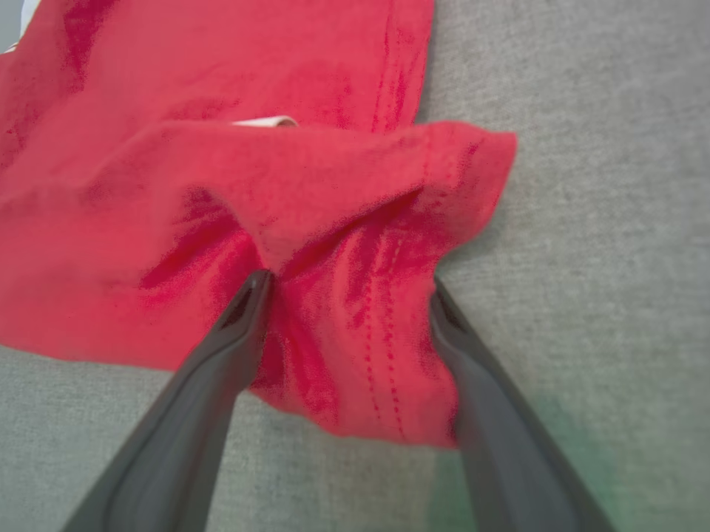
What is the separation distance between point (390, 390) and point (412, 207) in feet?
0.15

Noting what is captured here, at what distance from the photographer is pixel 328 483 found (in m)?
0.09

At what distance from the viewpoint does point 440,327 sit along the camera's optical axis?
84mm

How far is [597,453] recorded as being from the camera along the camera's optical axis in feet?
0.24

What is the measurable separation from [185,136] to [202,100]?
47mm

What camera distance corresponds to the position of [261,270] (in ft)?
0.34

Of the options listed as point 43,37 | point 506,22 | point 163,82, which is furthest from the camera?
point 43,37

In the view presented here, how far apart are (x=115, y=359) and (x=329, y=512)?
0.305 feet

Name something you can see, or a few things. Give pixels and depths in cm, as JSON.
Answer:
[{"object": "bunched red hem", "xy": [357, 354], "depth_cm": 9.1}]

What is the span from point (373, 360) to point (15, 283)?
16.0 cm

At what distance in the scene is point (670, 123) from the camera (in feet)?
0.28

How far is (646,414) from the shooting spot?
7.3 centimetres

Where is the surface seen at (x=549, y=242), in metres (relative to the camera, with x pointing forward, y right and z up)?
(0.088, 0.047, 0.006)

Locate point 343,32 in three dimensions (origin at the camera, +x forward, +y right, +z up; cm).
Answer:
(12.8, -0.4, 8.4)

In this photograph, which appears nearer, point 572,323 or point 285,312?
point 572,323

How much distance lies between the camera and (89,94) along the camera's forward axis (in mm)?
186

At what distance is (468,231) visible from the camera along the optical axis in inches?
3.68

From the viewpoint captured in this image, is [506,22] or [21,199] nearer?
[506,22]
